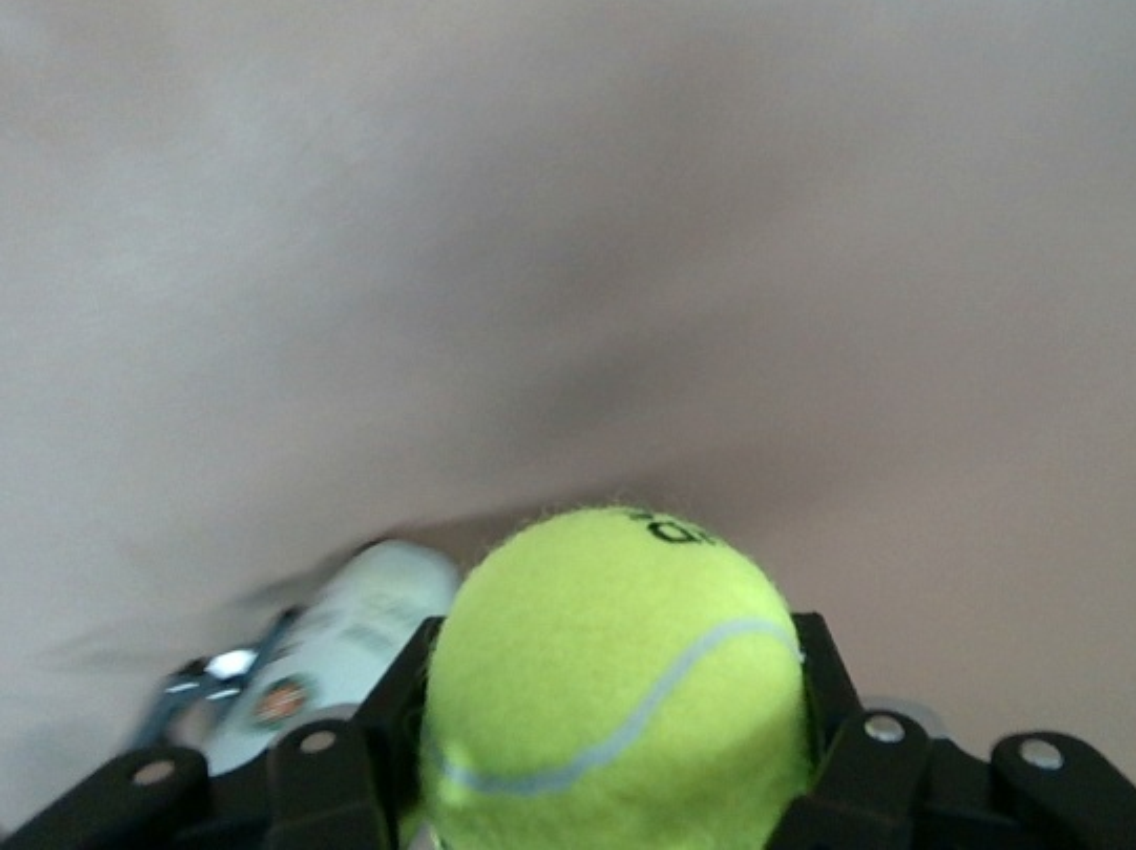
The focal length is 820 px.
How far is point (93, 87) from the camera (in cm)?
35.0
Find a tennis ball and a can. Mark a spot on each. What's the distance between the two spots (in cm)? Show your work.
Tennis ball: pixel (616, 670), depth ≈ 12.3 cm
Can: pixel (337, 645), depth ≈ 36.8 cm
Gap across the image ≈ 16.9 cm
Depth gap = 36.8 − 12.3 = 24.5 cm
Total distance = √(gap across the image² + depth gap²) = √(16.9² + 24.5²) = 29.8 cm
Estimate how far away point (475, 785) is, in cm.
12.3
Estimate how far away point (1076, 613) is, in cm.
41.9
